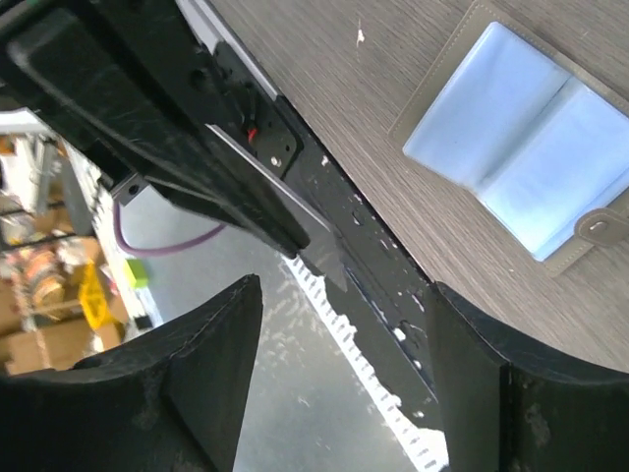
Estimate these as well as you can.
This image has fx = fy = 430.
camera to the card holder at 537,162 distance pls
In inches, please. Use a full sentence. The card holder at 537,162 has a depth from the camera of 10.3 inches.
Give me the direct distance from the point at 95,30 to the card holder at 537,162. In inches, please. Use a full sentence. The straight-line distance between the point at 95,30 and the card holder at 537,162 is 9.6 inches.
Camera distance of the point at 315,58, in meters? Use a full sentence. The point at 315,58 appears at a camera distance of 0.417 meters.
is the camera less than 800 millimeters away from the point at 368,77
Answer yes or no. Yes
